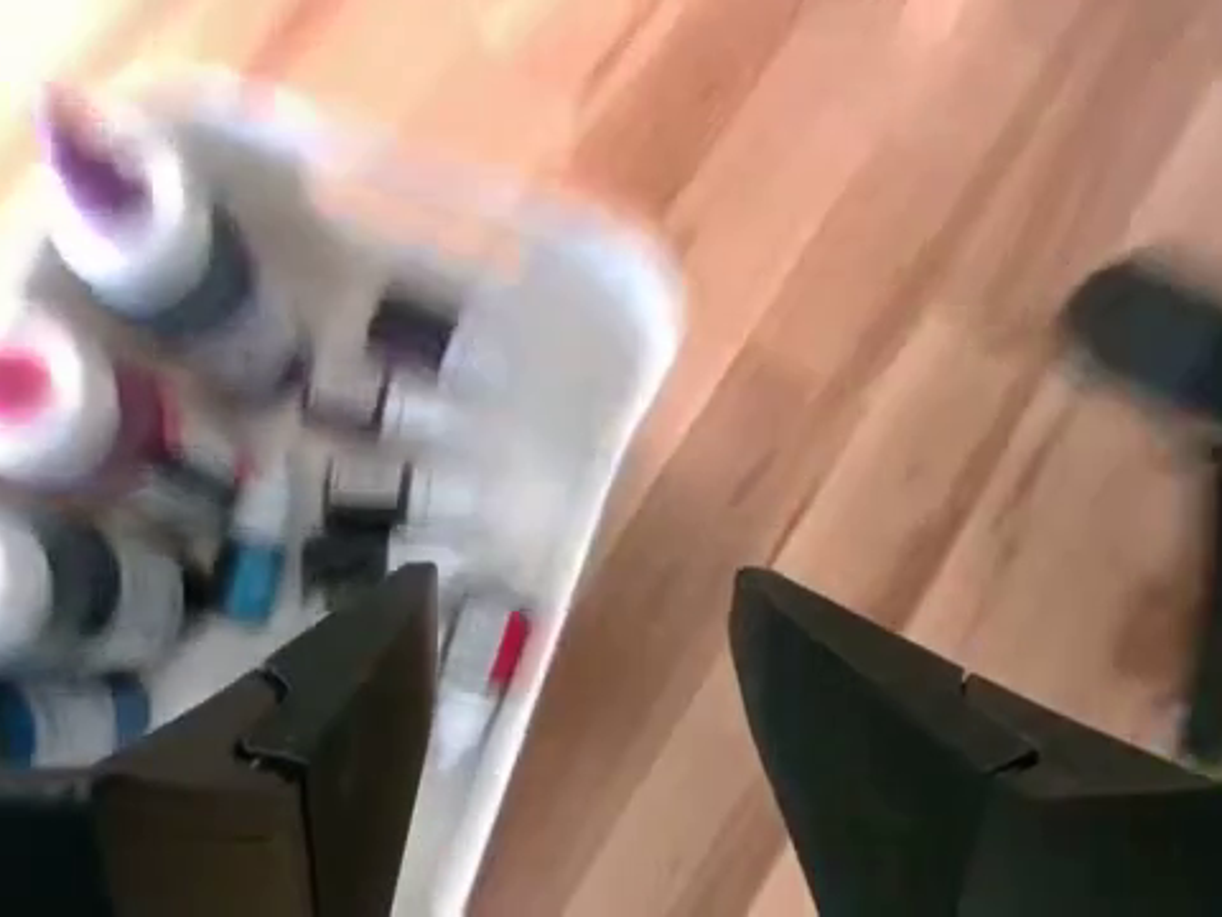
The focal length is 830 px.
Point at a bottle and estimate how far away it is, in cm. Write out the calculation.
Pixel: (148, 240)
Opposite edges: (98, 296), (214, 202)
Span in the image = sqrt((214 - 98)^2 + (296 - 202)^2) = 149 px
Physical span: about 2.9 cm
Depth = focal length * physical span / span in the image = 830 * 2.9 / 149 = 16.2 cm
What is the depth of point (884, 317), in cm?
26.2
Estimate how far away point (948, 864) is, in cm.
6.4
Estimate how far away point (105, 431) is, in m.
0.160
